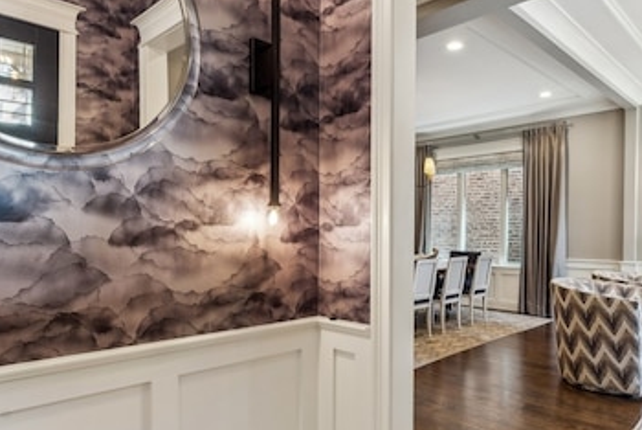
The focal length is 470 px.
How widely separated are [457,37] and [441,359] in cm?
310

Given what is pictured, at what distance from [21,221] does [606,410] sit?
3564 mm

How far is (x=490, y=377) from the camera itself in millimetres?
3846

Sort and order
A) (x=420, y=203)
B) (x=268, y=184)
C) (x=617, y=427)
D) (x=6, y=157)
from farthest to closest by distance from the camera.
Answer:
1. (x=420, y=203)
2. (x=617, y=427)
3. (x=268, y=184)
4. (x=6, y=157)

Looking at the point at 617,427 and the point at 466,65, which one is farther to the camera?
the point at 466,65

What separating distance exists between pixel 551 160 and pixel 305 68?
5.69 metres

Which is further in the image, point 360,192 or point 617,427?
point 617,427

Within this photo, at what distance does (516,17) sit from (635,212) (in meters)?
3.67

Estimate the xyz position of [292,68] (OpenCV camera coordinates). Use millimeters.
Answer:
(-109, -599, 1984)

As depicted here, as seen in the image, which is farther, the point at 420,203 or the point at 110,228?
the point at 420,203

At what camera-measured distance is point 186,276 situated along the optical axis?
165 centimetres

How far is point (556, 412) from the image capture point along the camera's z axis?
3.05 metres

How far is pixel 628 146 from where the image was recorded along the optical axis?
5.94 m

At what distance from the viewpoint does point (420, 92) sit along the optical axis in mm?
6085

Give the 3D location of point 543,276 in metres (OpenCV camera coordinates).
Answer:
(3.27, 0.91, 6.54)

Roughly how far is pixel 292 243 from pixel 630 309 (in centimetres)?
273

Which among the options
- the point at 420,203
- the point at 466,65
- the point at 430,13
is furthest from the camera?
the point at 420,203

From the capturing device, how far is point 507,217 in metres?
7.28

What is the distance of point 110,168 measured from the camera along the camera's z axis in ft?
4.91

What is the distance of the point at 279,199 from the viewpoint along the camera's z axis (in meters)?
1.89

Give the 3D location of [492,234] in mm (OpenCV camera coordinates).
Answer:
(2836, 333, 7457)

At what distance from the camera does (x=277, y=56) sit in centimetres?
191

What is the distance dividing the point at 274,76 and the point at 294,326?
1.01 metres
